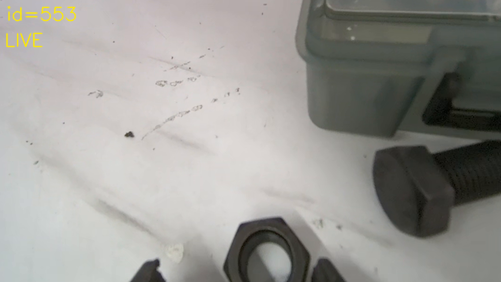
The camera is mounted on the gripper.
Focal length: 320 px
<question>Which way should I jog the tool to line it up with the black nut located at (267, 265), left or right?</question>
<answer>right</answer>
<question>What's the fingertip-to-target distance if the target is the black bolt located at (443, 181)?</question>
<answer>0.066 m</answer>
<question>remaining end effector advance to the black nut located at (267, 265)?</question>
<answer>0.007 m</answer>
